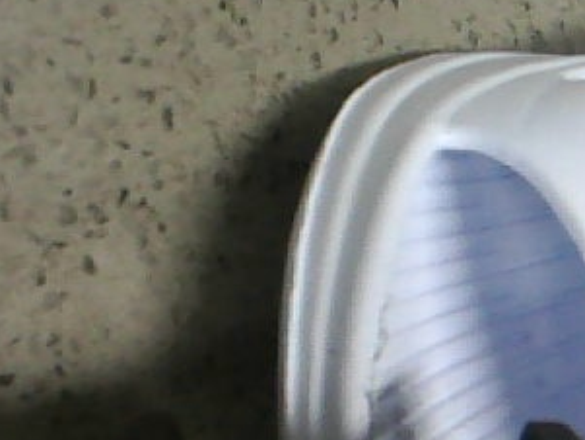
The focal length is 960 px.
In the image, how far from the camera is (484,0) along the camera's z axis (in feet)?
0.63

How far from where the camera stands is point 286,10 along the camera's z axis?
0.519 ft

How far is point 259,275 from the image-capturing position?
146 mm

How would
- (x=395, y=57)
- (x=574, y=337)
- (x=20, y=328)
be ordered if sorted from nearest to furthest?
(x=20, y=328) → (x=574, y=337) → (x=395, y=57)

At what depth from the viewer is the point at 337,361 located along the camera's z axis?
119mm

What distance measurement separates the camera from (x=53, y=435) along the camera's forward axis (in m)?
0.12

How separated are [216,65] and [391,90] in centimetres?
2.7

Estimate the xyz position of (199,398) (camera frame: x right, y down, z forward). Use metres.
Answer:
(-0.013, 0.025, 0.136)

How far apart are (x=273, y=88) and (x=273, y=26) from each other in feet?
0.04

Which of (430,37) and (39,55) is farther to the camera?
(430,37)

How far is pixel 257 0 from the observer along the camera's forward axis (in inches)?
6.08

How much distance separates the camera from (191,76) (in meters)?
0.14

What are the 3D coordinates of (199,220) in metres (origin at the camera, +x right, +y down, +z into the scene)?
(-0.014, 0.000, 0.141)

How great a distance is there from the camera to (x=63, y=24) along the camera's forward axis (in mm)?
132

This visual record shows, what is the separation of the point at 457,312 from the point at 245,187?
0.122ft

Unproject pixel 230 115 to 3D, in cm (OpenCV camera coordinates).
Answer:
(-0.9, -1.6, 14.7)

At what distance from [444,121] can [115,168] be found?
47 mm

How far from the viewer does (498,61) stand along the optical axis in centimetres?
16.1

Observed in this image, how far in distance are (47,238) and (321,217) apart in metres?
0.04

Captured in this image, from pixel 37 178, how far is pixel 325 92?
5.4 cm

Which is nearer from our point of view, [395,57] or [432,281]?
[432,281]

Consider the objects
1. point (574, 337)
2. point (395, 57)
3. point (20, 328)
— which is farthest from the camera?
point (395, 57)

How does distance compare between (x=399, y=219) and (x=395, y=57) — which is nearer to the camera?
(x=399, y=219)
